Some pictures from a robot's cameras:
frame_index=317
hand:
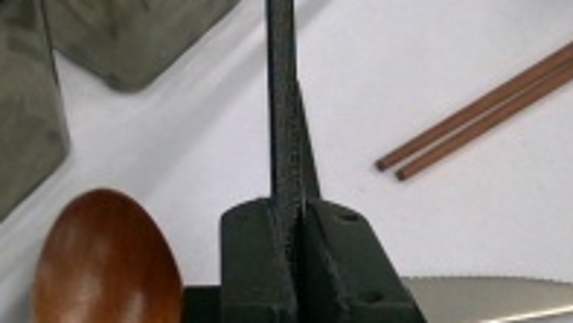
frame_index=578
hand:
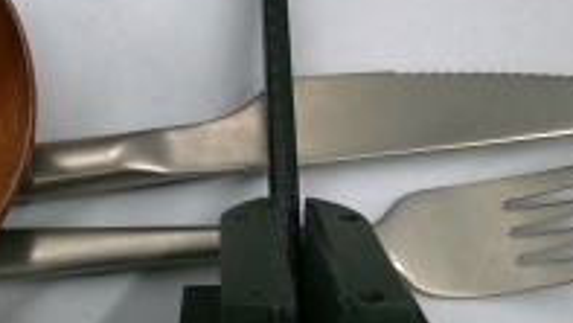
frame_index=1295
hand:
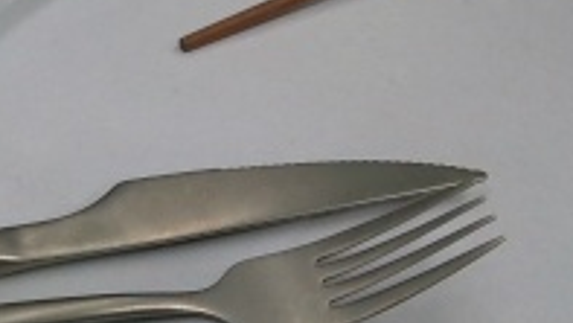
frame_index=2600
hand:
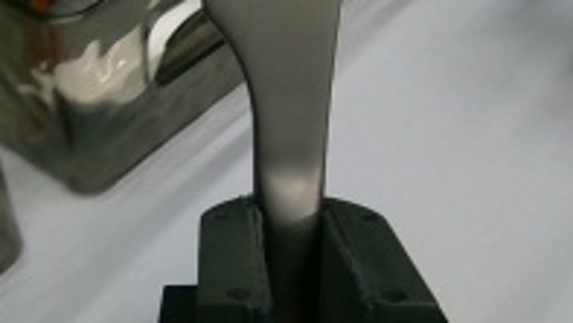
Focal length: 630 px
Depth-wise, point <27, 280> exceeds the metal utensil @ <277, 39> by 0.11 m.
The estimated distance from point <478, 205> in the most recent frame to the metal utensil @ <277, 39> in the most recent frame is 0.18 m.
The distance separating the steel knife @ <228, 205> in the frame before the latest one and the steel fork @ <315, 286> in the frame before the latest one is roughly 0.03 m.
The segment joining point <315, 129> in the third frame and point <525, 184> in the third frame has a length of 0.06 m.
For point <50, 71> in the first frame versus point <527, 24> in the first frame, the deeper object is point <527, 24> in the first frame.
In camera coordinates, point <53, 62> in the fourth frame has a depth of 0.19 m.
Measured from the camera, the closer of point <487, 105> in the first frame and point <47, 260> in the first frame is point <47, 260> in the first frame.
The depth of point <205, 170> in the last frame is 0.25 m.
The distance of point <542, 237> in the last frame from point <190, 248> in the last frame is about 0.13 m.
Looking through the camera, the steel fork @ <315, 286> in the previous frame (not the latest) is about 0.15 m away.
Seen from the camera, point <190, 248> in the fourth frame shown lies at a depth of 0.22 m.
